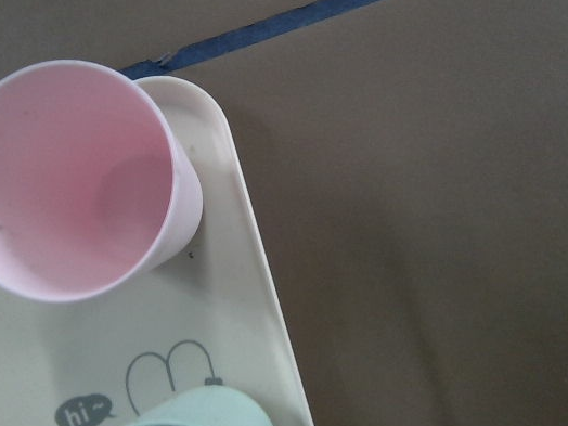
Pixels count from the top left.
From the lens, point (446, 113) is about 9.4 in away.
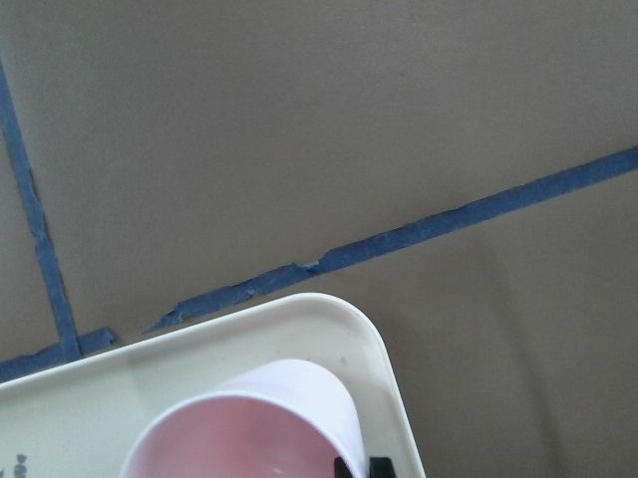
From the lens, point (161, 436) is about 6.5 in away.
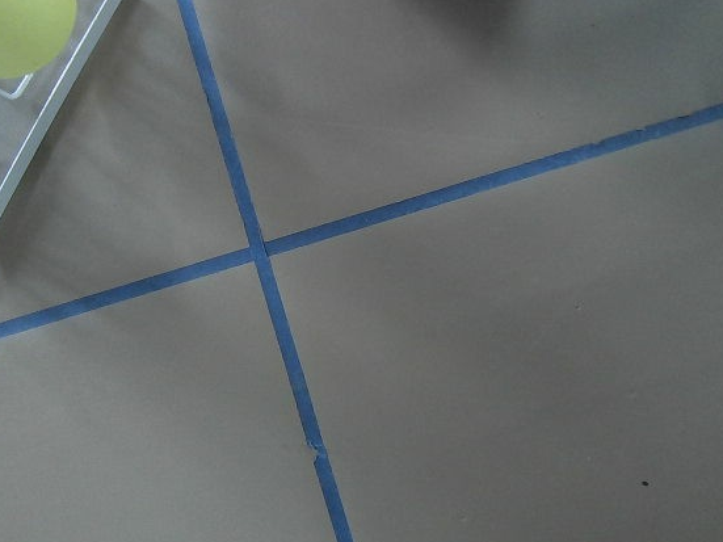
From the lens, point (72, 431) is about 15.4 in away.
